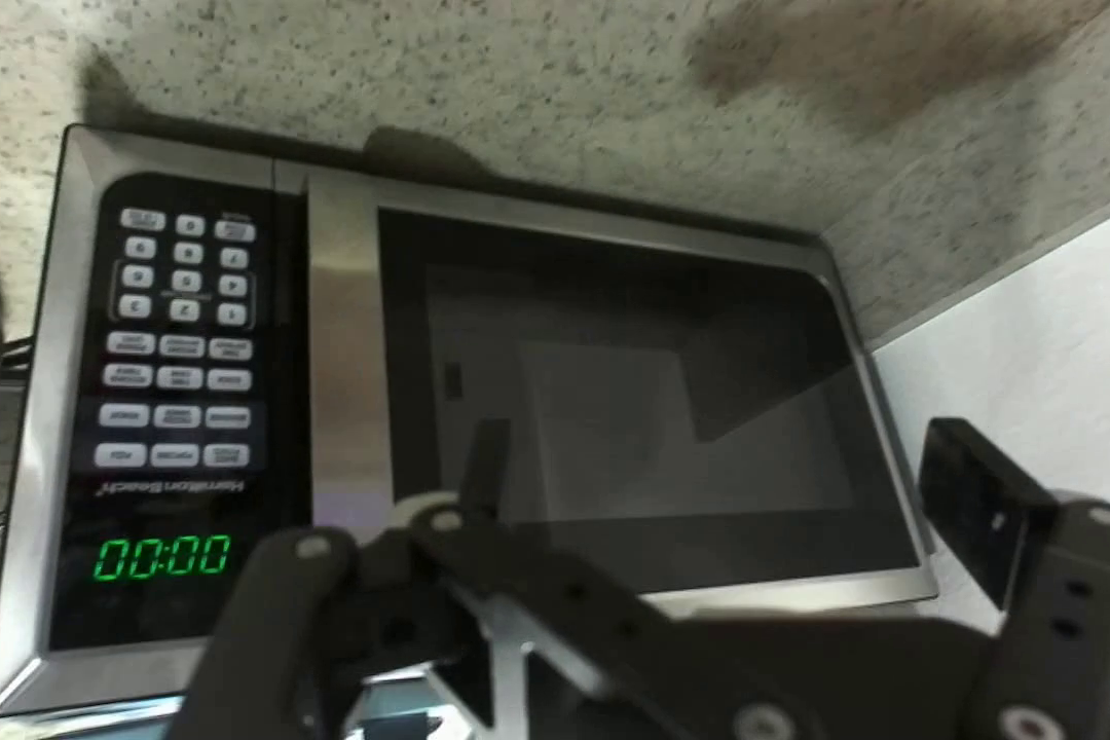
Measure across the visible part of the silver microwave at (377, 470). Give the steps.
Actual span: about 47.9 cm
Edge pixels: (23, 419), (924, 551)
Apparent span = sqrt((924 - 23)^2 + (551 - 419)^2) = 911 px
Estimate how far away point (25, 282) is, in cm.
48.3
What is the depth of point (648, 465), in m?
0.410
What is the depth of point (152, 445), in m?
0.307
